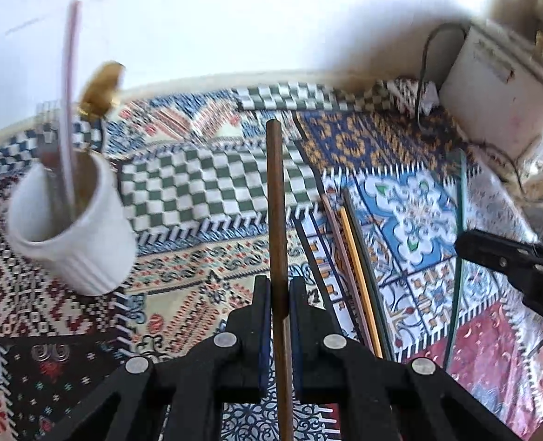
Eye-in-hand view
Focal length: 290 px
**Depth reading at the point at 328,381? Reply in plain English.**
About 6.8cm from the camera.

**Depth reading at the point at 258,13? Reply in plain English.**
About 27.7cm from the camera.

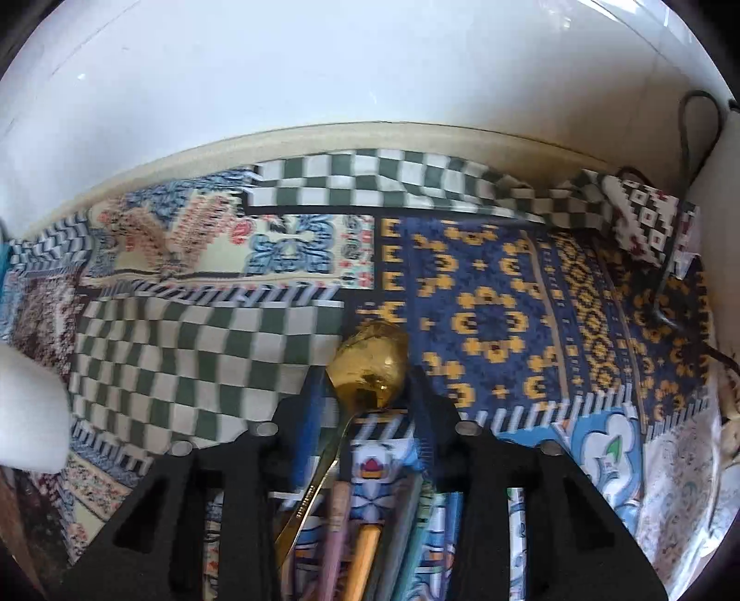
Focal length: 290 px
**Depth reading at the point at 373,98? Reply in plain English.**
About 14.0cm from the camera.

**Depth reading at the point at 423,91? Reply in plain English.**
About 13.4cm from the camera.

